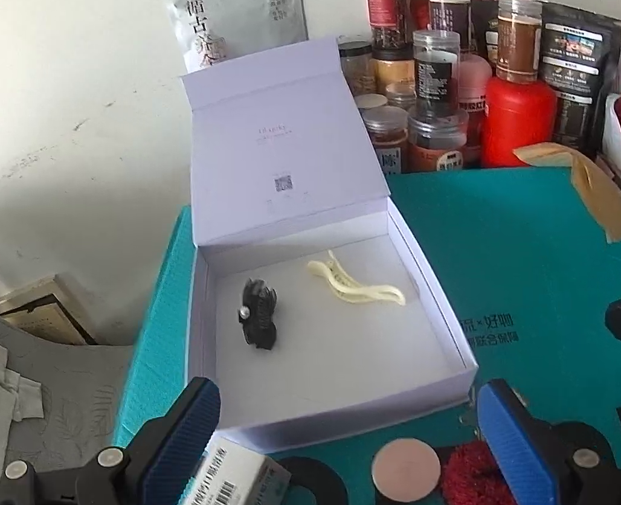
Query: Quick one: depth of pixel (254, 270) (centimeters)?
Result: 44.1 cm.
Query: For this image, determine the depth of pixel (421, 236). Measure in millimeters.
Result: 426 mm.
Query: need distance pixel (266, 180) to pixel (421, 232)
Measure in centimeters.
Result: 19.4 cm.
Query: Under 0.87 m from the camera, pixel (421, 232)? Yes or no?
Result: Yes.
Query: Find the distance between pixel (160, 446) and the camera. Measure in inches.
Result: 3.0 in.
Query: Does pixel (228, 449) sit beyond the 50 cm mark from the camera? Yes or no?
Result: No.
